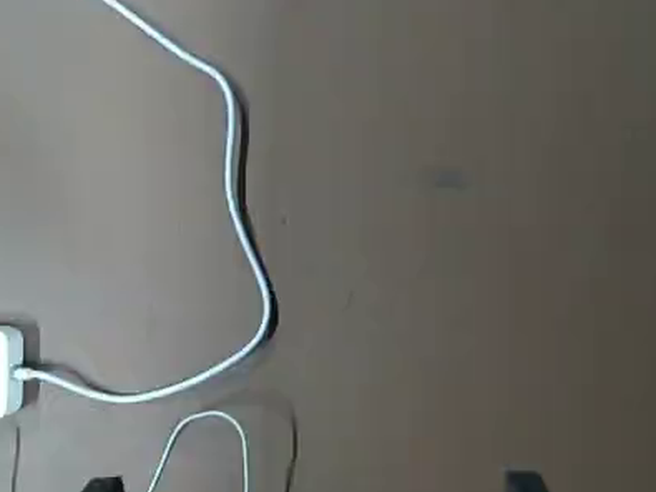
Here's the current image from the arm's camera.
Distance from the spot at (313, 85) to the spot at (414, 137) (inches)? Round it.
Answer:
~4 in
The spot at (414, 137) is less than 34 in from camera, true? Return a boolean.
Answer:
true
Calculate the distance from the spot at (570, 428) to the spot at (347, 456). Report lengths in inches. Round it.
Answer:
~8 in
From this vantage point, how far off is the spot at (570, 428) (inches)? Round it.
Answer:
~24 in
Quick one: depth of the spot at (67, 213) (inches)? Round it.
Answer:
~26 in
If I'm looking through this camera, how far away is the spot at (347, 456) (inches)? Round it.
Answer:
~25 in
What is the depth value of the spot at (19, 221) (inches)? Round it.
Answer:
~26 in
